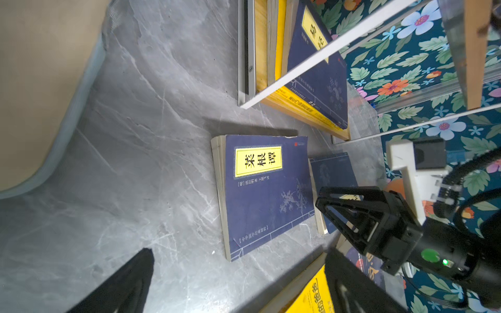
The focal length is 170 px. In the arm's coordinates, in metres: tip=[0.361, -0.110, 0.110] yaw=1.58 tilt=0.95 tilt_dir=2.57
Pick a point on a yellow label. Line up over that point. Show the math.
Yellow label: at (254, 160)
Going straight down, the gripper lands at: (175, 239)
Error right in the image ≈ 0.083 m
Error up in the image ≈ 0.081 m
Image right, in the arm's axes = (cos(yaw), sin(yaw)) = (cos(1.58), sin(1.58)) = (-0.009, 1.000)
Image up, in the arm's axes = (-sin(yaw), cos(yaw)) = (-1.000, -0.009)
Move = error right × image right + error up × image up = 0.083 × (-0.009, 1.000) + 0.081 × (-1.000, -0.009) = (-0.082, 0.082) m
Target = tip + move = (0.361, -0.110) + (-0.082, 0.082) = (0.279, -0.028) m
Distance to move = √((-0.082)² + 0.082²) = 0.116 m
Lined up before the move (within 0.02 m)? 0.116 ≥ 0.02, so no
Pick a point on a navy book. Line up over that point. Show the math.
Navy book: at (265, 192)
Going straight down, the gripper lands at: (175, 239)
Error right in the image ≈ 0.109 m
Error up in the image ≈ 0.046 m
Image right, in the arm's axes = (cos(yaw), sin(yaw)) = (cos(1.58), sin(1.58)) = (-0.009, 1.000)
Image up, in the arm's axes = (-sin(yaw), cos(yaw)) = (-1.000, -0.009)
Move = error right × image right + error up × image up = 0.109 × (-0.009, 1.000) + 0.046 × (-1.000, -0.009) = (-0.047, 0.109) m
Target = tip + move = (0.361, -0.110) + (-0.047, 0.109) = (0.314, -0.001) m
Distance to move = √((-0.047)² + 0.109²) = 0.119 m
Lined up before the move (within 0.02 m)? 0.119 ≥ 0.02, so no
